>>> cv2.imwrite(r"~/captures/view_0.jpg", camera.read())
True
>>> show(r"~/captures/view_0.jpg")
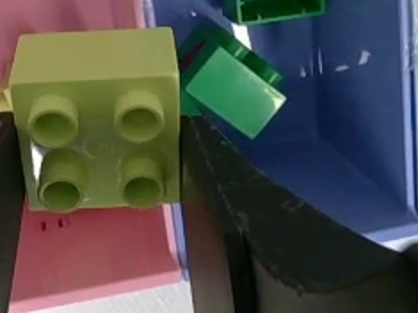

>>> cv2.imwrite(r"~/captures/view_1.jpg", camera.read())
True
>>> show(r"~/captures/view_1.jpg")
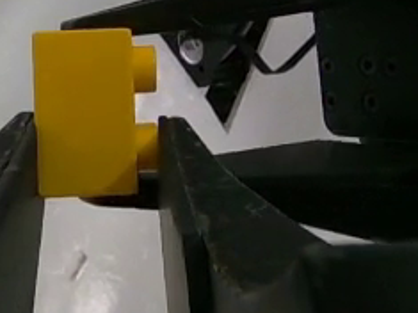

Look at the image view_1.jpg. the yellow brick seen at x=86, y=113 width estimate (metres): 0.02
